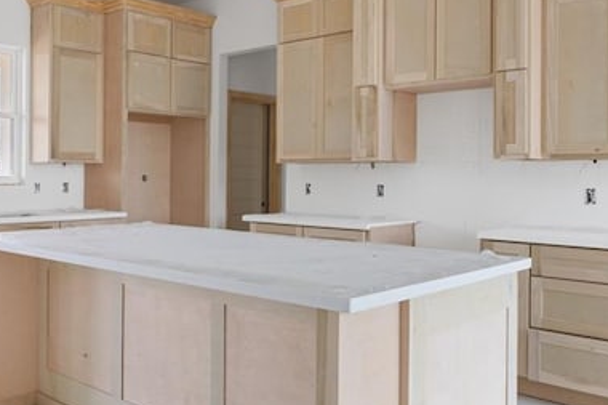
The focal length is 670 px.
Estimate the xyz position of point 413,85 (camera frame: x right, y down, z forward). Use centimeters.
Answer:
(71, -76, 441)

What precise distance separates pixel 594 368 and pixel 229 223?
157 inches

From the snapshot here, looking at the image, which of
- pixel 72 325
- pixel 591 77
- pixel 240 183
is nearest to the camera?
pixel 72 325

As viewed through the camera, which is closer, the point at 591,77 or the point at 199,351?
the point at 199,351

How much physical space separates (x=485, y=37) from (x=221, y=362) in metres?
2.65

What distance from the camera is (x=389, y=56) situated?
14.7 feet

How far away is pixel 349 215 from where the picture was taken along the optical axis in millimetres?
5314

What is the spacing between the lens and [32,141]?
5378 mm

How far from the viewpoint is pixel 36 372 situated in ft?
10.7

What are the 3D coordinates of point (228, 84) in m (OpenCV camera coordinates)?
(-0.75, -1.17, 6.49)

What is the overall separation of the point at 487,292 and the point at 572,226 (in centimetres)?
199

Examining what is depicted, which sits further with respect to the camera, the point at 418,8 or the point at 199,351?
the point at 418,8

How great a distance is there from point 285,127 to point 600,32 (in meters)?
2.38

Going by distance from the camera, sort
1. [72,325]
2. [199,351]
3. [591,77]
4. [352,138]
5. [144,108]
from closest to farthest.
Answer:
[199,351] → [72,325] → [591,77] → [352,138] → [144,108]

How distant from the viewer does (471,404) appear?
2.32 metres

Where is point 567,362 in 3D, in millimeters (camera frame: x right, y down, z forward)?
(1337, 815, 3583)

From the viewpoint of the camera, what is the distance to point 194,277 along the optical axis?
6.72 feet

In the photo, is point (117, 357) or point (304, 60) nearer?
point (117, 357)

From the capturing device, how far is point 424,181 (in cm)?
488

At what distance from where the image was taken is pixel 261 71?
7158 mm

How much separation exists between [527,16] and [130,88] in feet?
10.6

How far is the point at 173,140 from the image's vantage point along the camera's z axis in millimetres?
6586

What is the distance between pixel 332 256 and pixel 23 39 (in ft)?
13.3
